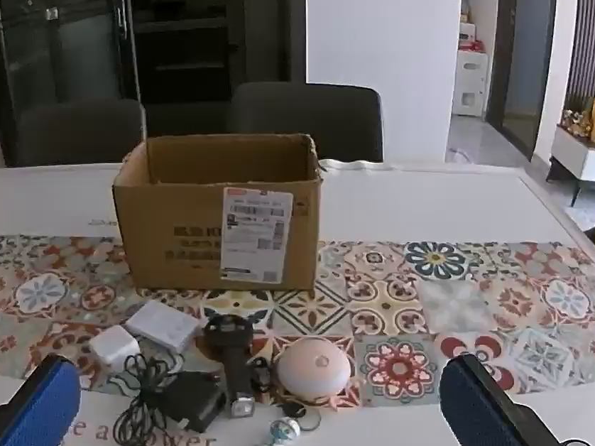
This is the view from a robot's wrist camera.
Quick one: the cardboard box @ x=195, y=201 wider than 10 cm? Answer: yes
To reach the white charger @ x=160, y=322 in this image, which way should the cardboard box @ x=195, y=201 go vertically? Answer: down
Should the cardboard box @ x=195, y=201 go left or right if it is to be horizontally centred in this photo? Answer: right
